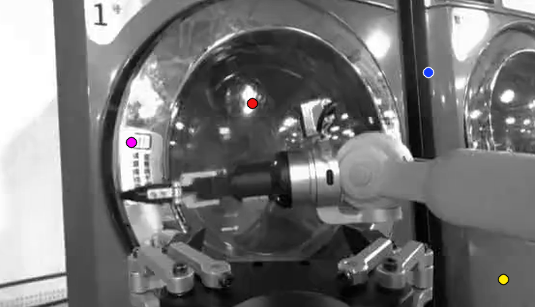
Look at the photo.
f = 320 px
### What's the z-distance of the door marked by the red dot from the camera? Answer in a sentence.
The door marked by the red dot sits 59.6 centimeters from the camera.

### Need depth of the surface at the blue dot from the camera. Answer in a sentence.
In this image, the depth of the surface at the blue dot is roughly 75.8 centimeters.

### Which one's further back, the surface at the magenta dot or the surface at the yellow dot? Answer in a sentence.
As for the surface at the magenta dot and the surface at the yellow dot, the farther away is the surface at the yellow dot.

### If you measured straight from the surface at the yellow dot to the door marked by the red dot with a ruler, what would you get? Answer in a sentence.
The Euclidean distance from the surface at the yellow dot to the door marked by the red dot measures 72.4 centimeters.

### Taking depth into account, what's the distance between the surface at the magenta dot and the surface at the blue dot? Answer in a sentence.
Taking depth into account, the surface at the magenta dot and the surface at the blue dot are 67.1 centimeters apart.

